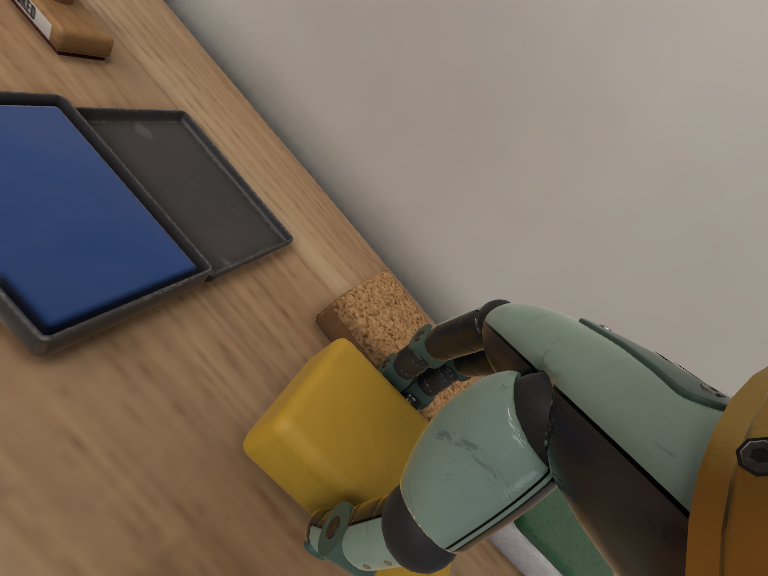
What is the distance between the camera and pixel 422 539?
0.078m

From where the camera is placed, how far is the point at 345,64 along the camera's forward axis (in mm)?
288

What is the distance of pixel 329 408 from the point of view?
0.123 m

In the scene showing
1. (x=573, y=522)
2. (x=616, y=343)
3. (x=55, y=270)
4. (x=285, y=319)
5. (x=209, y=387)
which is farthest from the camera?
(x=573, y=522)

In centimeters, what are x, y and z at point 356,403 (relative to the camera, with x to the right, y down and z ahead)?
(-1.0, 4.1, 13.2)

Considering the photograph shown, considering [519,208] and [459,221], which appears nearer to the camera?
[519,208]

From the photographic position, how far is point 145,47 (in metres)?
0.262

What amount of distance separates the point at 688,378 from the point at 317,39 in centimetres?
32.6

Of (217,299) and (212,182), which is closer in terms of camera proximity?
(217,299)

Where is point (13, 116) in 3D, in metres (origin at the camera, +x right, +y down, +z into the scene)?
(-0.157, -0.073, 0.157)

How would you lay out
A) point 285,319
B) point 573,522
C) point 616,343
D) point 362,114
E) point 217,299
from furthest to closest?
point 362,114
point 573,522
point 285,319
point 217,299
point 616,343

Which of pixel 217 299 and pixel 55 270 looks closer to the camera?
pixel 55 270

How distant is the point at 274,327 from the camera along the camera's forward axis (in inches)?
8.11

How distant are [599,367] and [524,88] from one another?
0.240m

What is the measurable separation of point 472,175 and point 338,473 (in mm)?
235

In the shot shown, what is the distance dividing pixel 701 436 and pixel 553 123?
0.815ft

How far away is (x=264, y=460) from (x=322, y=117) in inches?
10.92

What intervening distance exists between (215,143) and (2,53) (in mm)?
104

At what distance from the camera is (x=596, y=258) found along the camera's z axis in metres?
0.269

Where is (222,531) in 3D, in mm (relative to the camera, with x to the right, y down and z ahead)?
(-61, 92, 139)

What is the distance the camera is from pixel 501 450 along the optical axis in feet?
0.228

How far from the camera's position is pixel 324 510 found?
11.7cm

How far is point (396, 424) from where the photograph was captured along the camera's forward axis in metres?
0.140
